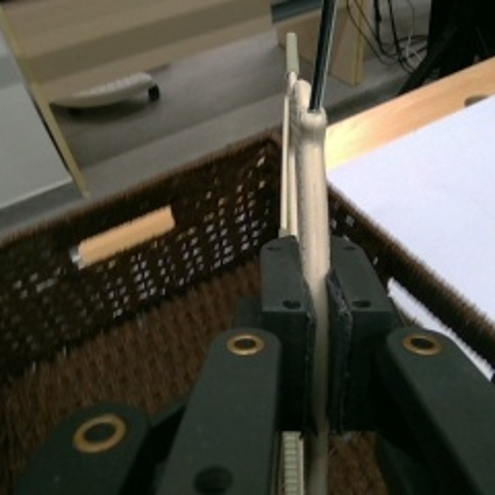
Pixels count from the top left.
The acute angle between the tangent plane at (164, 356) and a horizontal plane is 1°.
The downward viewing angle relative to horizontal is 45°.
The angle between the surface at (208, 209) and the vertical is 1°.
